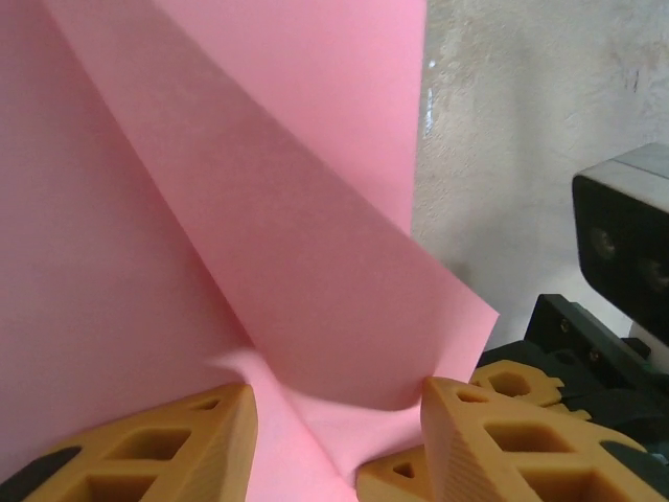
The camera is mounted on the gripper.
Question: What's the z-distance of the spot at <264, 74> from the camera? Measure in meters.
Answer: 0.074 m.

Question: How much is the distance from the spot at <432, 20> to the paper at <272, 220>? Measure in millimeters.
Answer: 66 mm.

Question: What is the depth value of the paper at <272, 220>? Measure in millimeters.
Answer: 78 mm.

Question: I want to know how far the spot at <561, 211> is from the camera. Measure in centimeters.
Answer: 19.6 cm.

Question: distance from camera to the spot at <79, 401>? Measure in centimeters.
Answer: 6.8 cm.

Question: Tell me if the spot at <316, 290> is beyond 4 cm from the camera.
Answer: Yes.

